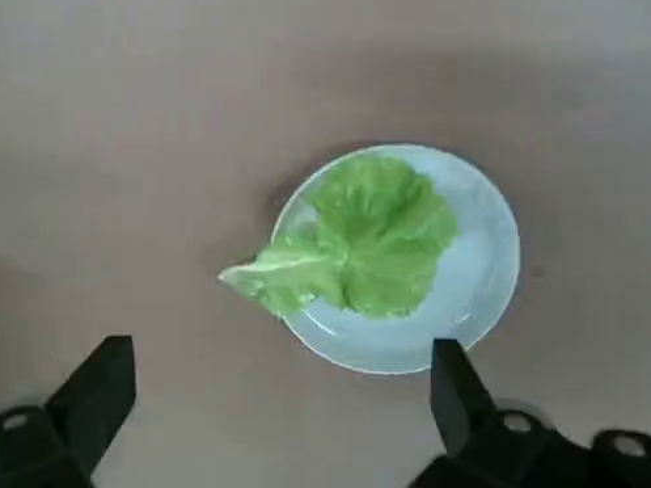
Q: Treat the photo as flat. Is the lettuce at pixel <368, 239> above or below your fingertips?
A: above
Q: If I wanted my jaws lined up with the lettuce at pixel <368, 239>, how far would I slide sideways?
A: right by 44 millimeters
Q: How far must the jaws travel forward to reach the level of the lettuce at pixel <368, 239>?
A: 206 millimeters
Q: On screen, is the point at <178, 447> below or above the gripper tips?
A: below
